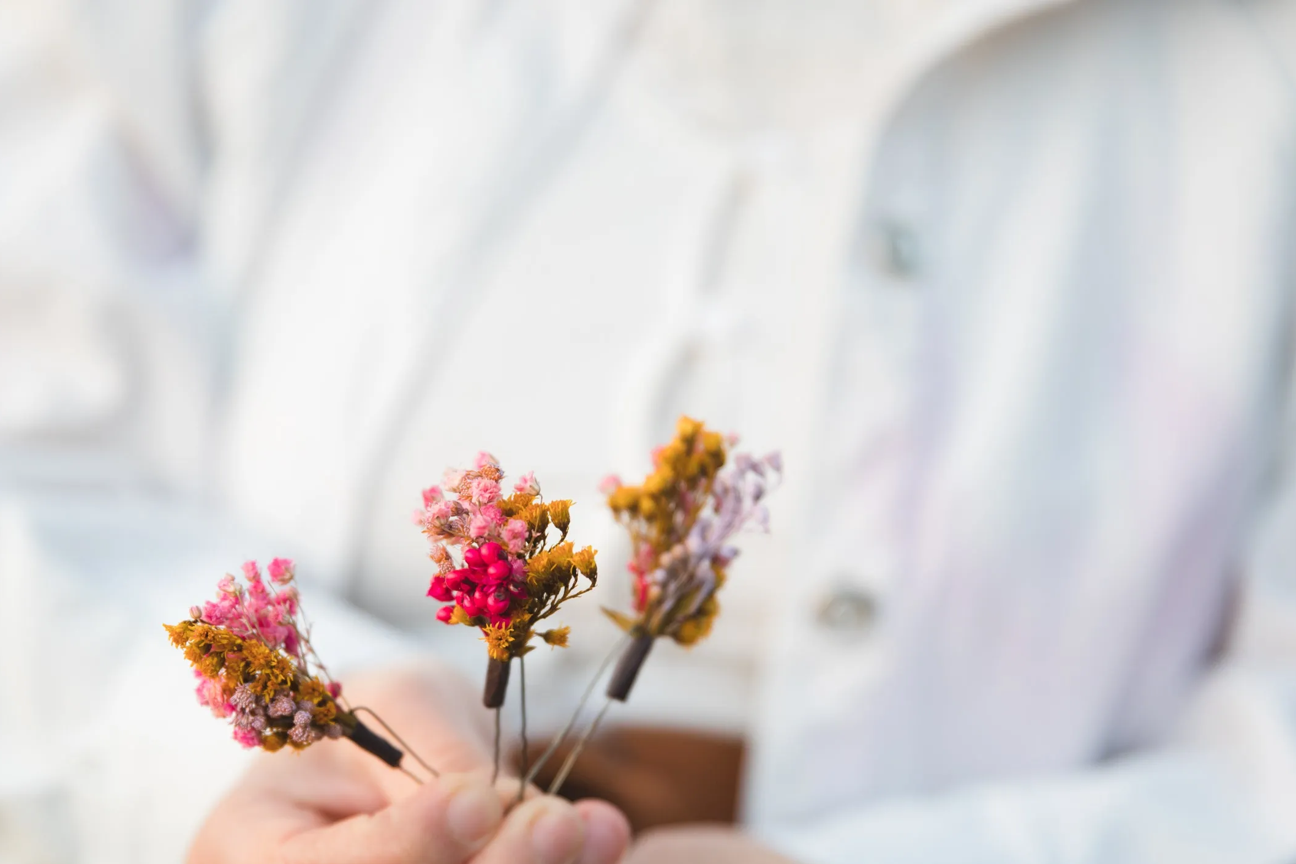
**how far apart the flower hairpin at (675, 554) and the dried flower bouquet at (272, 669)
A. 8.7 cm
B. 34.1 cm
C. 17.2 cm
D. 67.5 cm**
A

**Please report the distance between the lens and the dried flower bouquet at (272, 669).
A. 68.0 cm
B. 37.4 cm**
B

